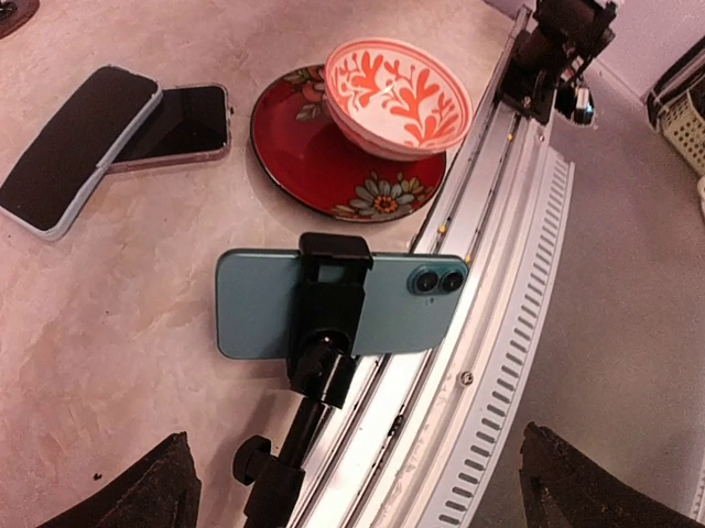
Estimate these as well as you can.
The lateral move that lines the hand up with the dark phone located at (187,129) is 126 mm left.
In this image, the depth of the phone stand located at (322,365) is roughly 182 mm.
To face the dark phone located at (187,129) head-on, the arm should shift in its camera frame up.
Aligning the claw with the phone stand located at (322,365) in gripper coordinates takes 16 mm left and 36 mm down.
